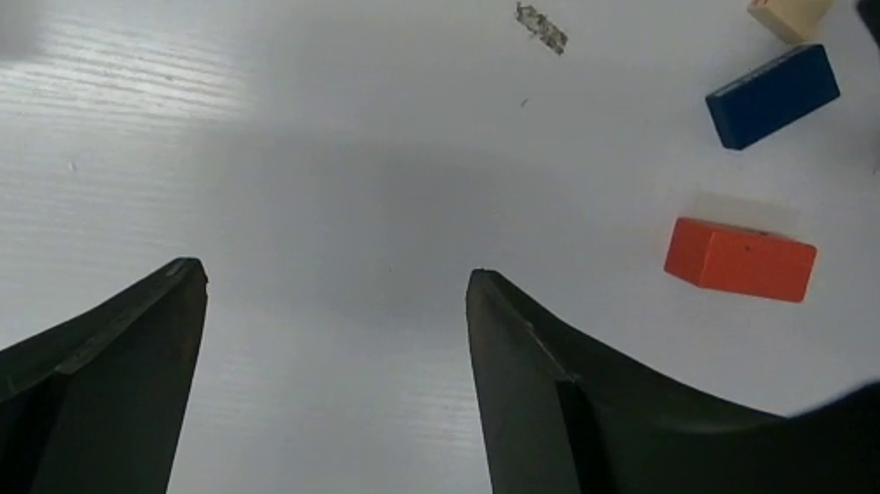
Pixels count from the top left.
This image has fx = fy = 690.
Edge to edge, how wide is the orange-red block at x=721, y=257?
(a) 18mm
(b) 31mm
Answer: (b) 31mm
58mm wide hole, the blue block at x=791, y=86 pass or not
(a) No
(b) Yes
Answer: (b) Yes
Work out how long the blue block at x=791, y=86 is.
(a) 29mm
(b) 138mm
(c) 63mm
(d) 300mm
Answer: (c) 63mm
